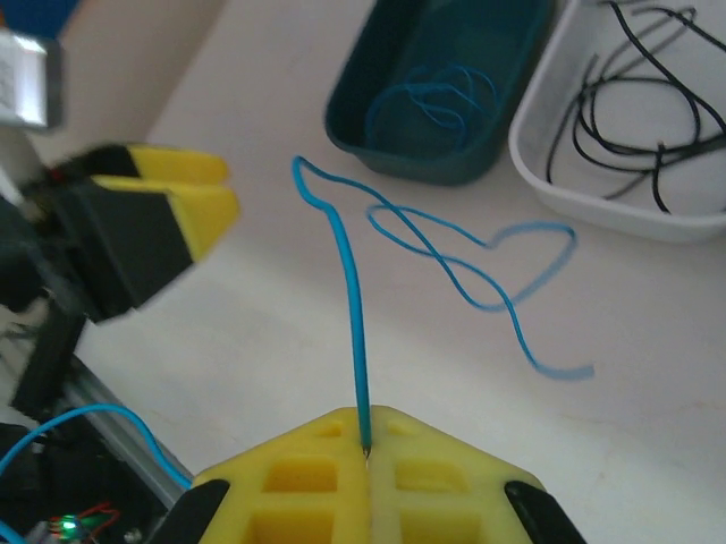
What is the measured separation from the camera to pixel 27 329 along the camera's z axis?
62.7cm

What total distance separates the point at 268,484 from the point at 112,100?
0.724 meters

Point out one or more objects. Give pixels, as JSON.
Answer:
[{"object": "light blue cable", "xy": [355, 295]}]

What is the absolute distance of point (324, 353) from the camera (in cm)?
40.7

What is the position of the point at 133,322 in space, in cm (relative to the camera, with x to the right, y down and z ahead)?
(-27.2, 6.0, 53.0)

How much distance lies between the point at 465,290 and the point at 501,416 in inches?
4.01

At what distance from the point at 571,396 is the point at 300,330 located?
0.238 meters

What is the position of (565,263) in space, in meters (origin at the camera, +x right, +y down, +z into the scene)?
(0.157, -0.007, 0.342)

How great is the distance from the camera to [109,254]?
0.193 meters

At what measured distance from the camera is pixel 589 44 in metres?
0.379

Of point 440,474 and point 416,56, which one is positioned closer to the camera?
point 440,474

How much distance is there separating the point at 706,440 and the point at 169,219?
33.4 centimetres

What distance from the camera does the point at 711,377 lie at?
0.282 metres

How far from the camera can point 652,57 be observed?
1.145 feet

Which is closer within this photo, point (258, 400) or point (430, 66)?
point (258, 400)

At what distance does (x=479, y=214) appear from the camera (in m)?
0.384

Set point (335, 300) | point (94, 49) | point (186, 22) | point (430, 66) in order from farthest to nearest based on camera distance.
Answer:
point (186, 22)
point (94, 49)
point (430, 66)
point (335, 300)

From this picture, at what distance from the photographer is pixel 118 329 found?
538 mm
